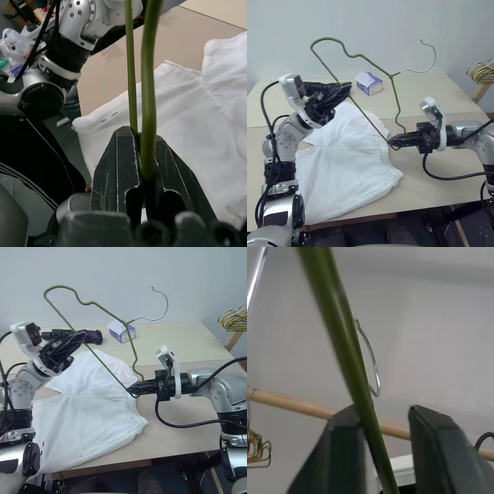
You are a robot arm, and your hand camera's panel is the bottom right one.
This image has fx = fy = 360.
depth from camera for the surface at [479, 469]
Round it. Tell me briefly. Answer: Around 3 inches.
How much distance separates the camera from the surface at [329, 322]? Round it. Tell me briefly. Answer: Estimated at 3 inches.
What distance separates the surface at [388, 469] from the camera? Round it. Tell me briefly. Answer: Estimated at 4 inches.
Farther one, the surface at [342, 418] or the surface at [280, 400]? Tell me briefly. Answer: Looks like the surface at [280, 400].
